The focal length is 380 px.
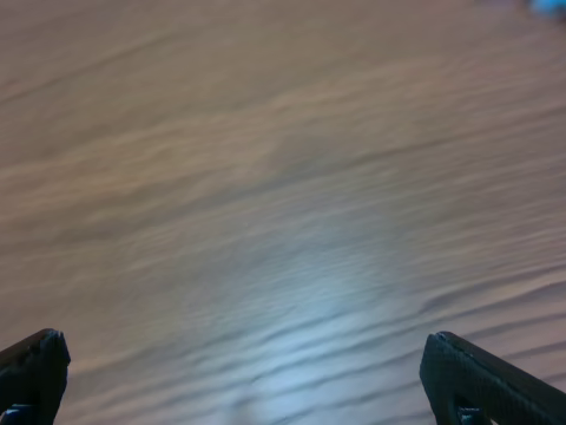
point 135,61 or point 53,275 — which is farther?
point 135,61

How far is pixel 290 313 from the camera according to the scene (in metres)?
0.198

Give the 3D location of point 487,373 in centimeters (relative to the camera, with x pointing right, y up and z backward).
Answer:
(3.8, -3.0, -7.5)

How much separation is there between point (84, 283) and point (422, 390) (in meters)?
0.191

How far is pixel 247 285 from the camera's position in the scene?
0.209 m

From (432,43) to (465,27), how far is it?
0.027 m

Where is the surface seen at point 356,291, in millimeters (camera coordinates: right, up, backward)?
(37, -40, -200)

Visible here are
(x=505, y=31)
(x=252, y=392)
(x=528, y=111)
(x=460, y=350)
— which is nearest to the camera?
(x=460, y=350)

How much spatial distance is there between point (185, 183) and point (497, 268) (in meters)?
0.183

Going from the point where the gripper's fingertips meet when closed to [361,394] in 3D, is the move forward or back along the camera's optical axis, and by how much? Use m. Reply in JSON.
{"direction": "forward", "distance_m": 0.080}

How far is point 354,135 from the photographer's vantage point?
0.253 metres

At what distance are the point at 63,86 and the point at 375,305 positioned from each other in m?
0.325

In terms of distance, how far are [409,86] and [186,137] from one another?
158mm

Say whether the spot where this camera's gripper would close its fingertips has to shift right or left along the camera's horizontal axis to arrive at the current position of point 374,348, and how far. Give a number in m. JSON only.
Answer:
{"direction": "right", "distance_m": 0.052}

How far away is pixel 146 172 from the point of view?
0.261m

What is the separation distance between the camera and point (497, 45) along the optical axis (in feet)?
0.905

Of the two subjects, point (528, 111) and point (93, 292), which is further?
point (528, 111)

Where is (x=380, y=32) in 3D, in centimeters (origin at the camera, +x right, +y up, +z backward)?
(7.4, 13.9, -30.2)

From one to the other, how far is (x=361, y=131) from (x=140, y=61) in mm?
211

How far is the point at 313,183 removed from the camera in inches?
9.33

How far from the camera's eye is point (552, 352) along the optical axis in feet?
0.575

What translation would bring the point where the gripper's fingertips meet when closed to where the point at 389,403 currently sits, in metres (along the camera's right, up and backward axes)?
(0.056, -0.049, -0.078)

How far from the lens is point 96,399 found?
0.613ft

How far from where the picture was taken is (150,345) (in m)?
0.198

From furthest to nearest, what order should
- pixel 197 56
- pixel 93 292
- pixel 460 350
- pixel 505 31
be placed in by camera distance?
pixel 197 56, pixel 505 31, pixel 93 292, pixel 460 350

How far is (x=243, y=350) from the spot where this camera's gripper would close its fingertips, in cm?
10.3

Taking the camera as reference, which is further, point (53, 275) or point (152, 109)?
point (152, 109)
